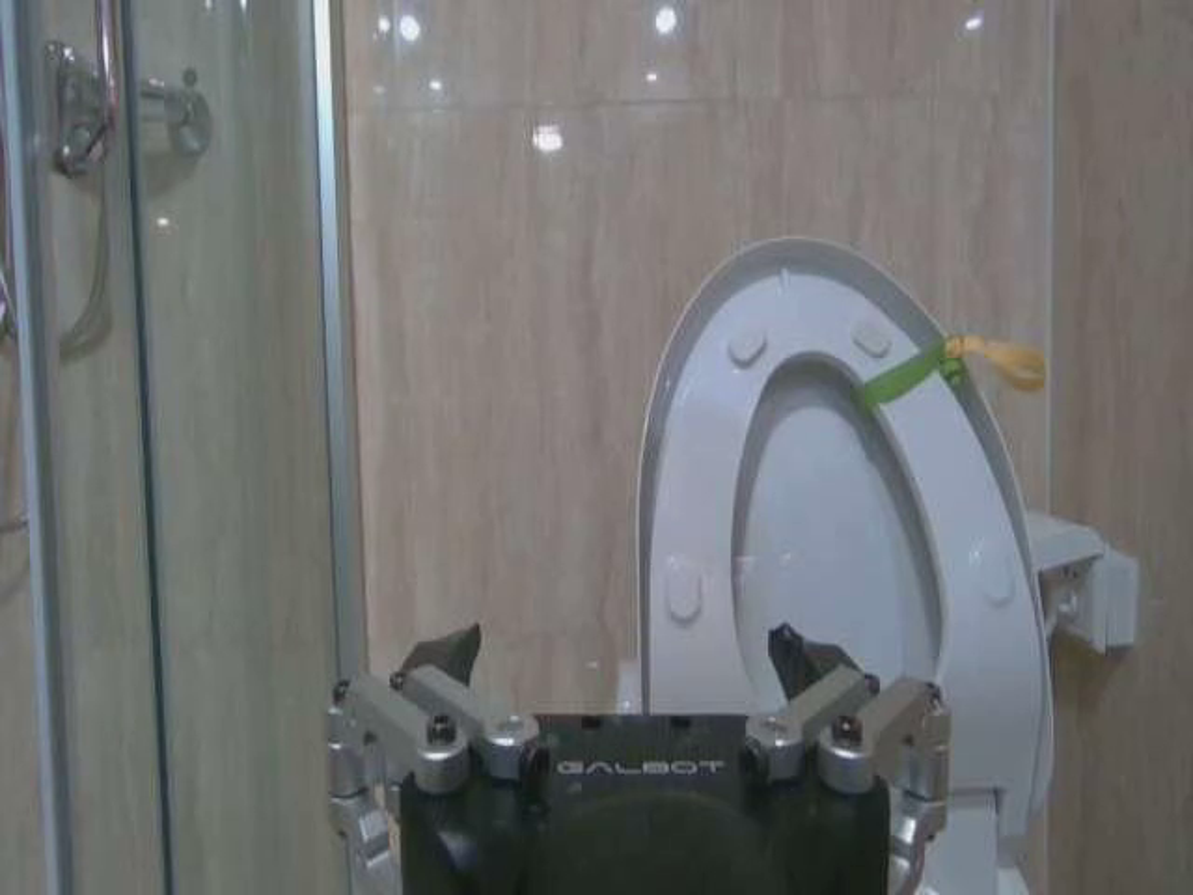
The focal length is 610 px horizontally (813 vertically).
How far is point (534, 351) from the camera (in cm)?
94.4
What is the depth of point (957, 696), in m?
0.57
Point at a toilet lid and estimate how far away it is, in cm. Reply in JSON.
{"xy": [860, 526], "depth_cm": 65.4}
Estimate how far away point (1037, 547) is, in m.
0.82
